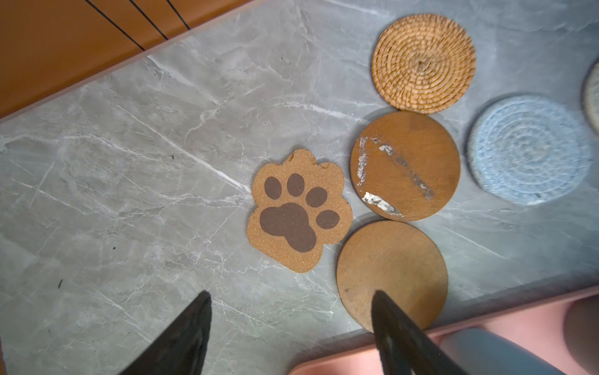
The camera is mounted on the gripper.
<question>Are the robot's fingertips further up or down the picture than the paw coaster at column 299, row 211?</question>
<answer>In the picture, the robot's fingertips appear further down.</answer>
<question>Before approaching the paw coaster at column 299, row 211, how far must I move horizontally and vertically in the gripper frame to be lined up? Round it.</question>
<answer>It's 1 centimeter to the right and 4 centimeters down in the gripper's frame.</answer>
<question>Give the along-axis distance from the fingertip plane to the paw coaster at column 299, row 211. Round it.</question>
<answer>14 centimeters.</answer>
